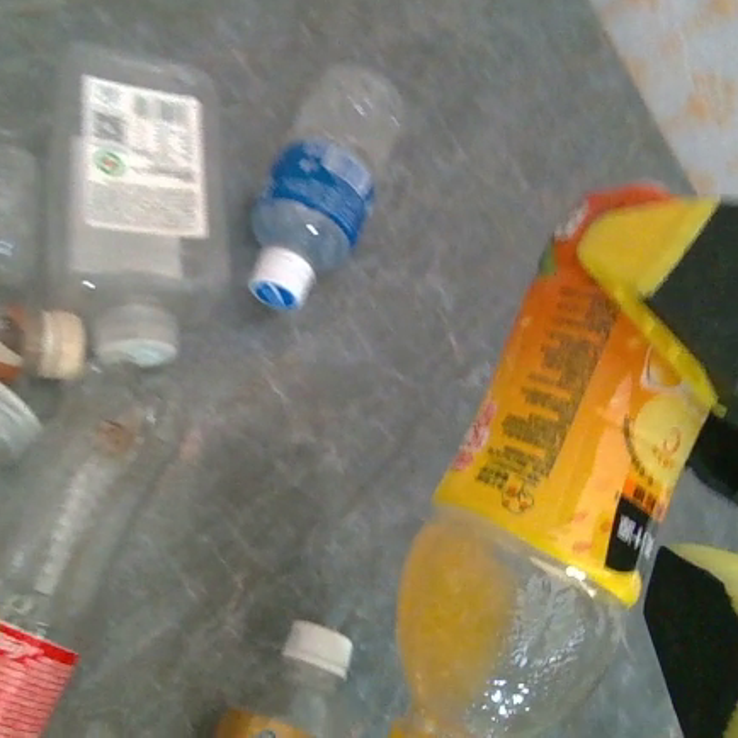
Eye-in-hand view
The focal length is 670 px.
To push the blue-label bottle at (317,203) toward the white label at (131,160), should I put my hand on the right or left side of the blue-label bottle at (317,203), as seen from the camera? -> right
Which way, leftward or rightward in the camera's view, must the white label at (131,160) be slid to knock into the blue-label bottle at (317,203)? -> rightward
